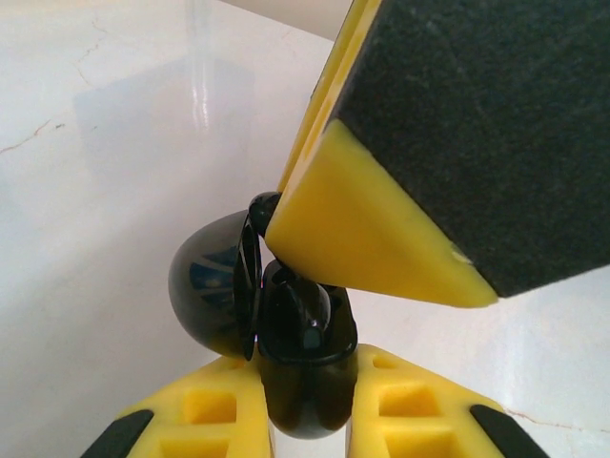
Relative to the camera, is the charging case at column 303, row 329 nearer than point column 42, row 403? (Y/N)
Y
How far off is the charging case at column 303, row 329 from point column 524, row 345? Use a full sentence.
A straight line from point column 524, row 345 to the charging case at column 303, row 329 would be 19.8 centimetres long.
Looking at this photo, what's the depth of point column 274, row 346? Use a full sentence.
Relative to the camera, point column 274, row 346 sits at a depth of 7.1 centimetres.
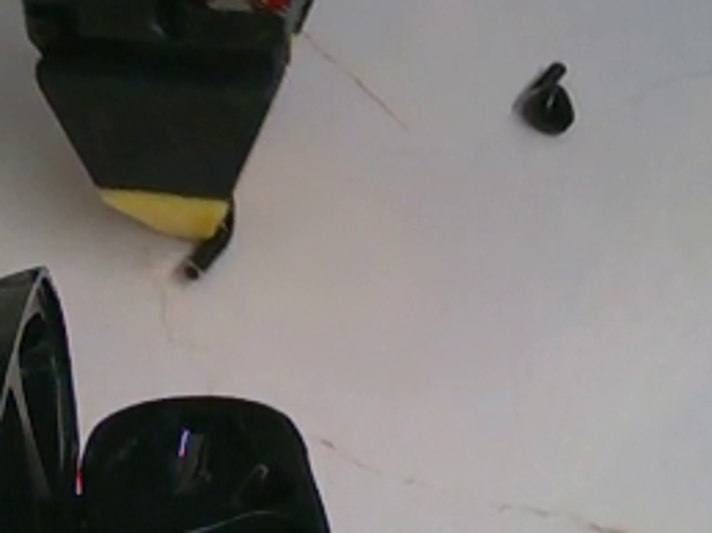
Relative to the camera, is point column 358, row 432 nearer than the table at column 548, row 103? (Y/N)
Y
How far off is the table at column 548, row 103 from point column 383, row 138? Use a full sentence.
A straight line from point column 383, row 138 to the table at column 548, row 103 would be 5.6 centimetres long.
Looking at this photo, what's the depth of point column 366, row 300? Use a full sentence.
Relative to the camera, point column 366, row 300 sits at a depth of 31.6 centimetres.
